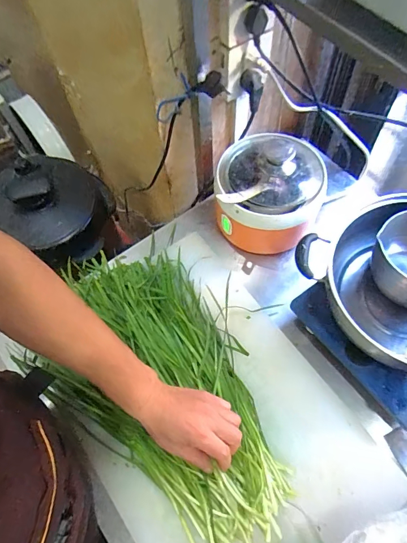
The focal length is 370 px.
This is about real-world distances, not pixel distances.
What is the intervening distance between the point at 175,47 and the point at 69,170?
0.417 meters

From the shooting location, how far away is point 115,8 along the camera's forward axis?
535 millimetres

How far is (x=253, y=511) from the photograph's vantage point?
417mm

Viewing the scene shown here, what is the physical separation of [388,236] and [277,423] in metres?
0.359

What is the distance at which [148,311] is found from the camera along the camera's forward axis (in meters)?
0.579

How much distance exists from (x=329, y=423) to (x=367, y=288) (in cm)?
22.6

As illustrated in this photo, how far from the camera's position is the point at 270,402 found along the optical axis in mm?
559

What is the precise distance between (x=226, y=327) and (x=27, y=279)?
1.104 feet

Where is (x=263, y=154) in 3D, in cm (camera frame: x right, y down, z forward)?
(9.8, -18.6, 62.6)

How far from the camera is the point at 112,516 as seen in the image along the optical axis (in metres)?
0.489

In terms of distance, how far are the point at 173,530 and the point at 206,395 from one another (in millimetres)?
195

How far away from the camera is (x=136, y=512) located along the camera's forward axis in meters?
0.485

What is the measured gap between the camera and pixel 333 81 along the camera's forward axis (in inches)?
28.83

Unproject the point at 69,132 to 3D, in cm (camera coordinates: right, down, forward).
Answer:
(-43.5, -44.2, 127.0)

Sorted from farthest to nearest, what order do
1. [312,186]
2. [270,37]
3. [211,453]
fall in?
[312,186], [270,37], [211,453]

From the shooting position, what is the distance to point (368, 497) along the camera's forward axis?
1.572 ft

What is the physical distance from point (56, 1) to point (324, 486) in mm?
914

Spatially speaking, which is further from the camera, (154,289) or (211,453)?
(154,289)

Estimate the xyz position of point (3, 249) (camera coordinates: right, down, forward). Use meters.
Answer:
(-0.186, -0.018, 0.350)

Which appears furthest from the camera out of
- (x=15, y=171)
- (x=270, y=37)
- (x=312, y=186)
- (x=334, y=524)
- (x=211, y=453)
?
(x=15, y=171)

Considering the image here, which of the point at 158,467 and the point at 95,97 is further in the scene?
the point at 95,97

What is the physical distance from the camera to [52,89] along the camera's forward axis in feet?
3.888

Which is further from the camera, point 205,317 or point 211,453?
point 205,317
